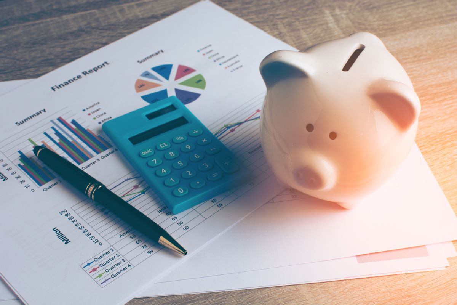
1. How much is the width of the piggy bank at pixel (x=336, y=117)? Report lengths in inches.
3.8 in
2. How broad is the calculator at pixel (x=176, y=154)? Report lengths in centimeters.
5.7 cm
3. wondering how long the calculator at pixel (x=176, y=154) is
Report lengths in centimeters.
9.3 cm
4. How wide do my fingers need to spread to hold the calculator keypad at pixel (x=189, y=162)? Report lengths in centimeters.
4.5 cm
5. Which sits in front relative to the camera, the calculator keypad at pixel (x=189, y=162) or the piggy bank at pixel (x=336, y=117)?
the piggy bank
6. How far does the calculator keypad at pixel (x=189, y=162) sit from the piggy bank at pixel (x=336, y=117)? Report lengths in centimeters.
12.6 cm
